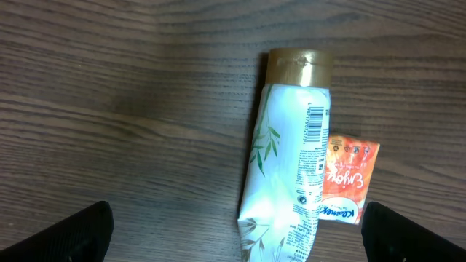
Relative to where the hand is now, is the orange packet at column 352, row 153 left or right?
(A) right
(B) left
(A) right
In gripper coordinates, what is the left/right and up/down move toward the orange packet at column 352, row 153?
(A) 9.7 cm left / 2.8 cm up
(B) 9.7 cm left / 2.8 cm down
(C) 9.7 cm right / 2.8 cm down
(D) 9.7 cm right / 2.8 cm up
(C) 9.7 cm right / 2.8 cm down
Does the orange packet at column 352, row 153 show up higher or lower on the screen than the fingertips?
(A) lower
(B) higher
(B) higher
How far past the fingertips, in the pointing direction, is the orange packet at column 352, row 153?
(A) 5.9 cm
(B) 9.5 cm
(B) 9.5 cm
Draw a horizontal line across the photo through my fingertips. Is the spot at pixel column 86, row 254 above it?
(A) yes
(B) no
(B) no
